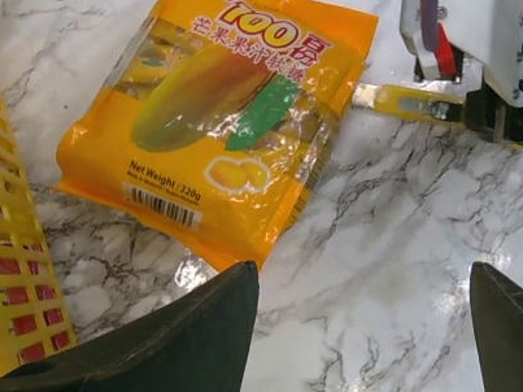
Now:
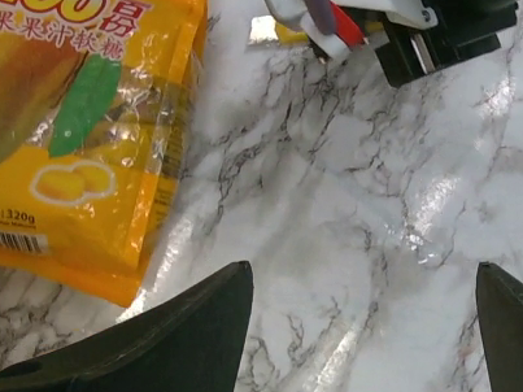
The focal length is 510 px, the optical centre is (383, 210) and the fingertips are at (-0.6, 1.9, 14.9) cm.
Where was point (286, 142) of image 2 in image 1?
[402, 182]
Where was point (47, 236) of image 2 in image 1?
[202, 214]
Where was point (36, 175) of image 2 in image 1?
[212, 162]
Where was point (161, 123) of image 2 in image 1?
[316, 142]
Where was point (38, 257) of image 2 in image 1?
[185, 231]
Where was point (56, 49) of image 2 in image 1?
[253, 65]
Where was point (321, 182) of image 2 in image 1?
[424, 224]
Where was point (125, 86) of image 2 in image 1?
[296, 105]
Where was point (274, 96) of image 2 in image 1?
[401, 140]
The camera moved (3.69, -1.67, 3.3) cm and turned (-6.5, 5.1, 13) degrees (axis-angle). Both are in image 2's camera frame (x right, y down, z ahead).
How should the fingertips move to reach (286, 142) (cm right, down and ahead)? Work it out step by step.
Same point in image 1: (402, 182)
Lens distortion: small
With the camera's turn undone = (402, 182) rotated by (6.5, -5.1, -13) degrees = (343, 125)
Shift in x = 343 - 286 = 57 px
Pixels from centre = 343 - 383 = -40 px
Depth = (focal length · move right - pixels from centre · move ahead) / shift = (510 · 3.69 - (-40) · 3.3) / 57 = (1881.9 - (-132)) / 57 = 2013.9 / 57 = 35.3 cm
Right of the camera = (x - centre x) · depth / focal length = (286 - 383) · 35.3 / 510 = -6.7 cm
Down from the camera = (y - centre y) · depth / focal length = (142 - 210) · 35.3 / 510 = -4.7 cm
Offset = (right, down, depth) - fingertips = (-6.7, -4.7, 35.3) - (-0.6, 1.9, 14.9) = (-6.1, -6.6, 20.4) cm
If I closed now, would that point be between the fingertips? no
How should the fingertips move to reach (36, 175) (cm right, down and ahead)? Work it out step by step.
Same point in image 1: (212, 162)
Lens distortion: small
With the camera's turn undone = (212, 162) rotated by (6.5, -5.1, -13) degrees = (144, 148)
Shift in x = 144 - 36 = 108 px
Pixels from centre = 144 - 383 = -239 px
Depth = (focal length · move right - pixels from centre · move ahead) / shift = (510 · 3.69 - (-239) · 3.3) / 108 = (1881.9 - (-788.7)) / 108 = 2670.6 / 108 = 24.7 cm
Right of the camera ≈ -17.0 cm
Down from the camera ≈ -1.7 cm
Offset = (right, down, depth) - fingertips = (-17.0, -1.7, 24.7) - (-0.6, 1.9, 14.9) = (-16.4, -3.6, 9.8) cm
If I closed now, would that point be between the fingertips? no
